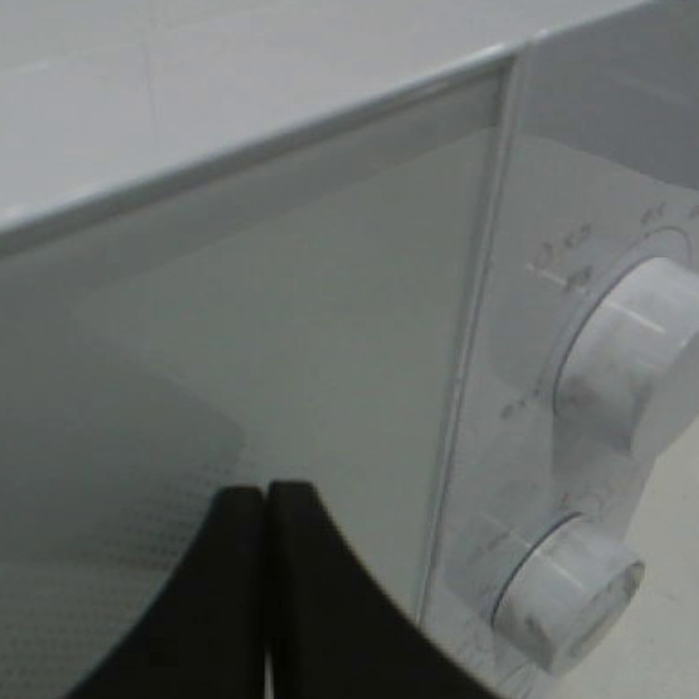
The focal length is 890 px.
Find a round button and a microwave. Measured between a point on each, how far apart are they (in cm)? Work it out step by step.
Round button: at (651, 357), depth ≈ 19.8 cm
Microwave: at (74, 272), depth ≈ 10.0 cm
Difference across the image ≈ 10.8 cm
Depth difference = 19.8 - 10.0 = 9.8 cm
Straight-line distance = √(difference across the image² + depth difference²) = √(10.8² + 9.8²) = 14.6 cm
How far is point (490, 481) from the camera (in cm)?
21.8
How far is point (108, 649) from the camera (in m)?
0.134
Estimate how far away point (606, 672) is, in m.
0.427
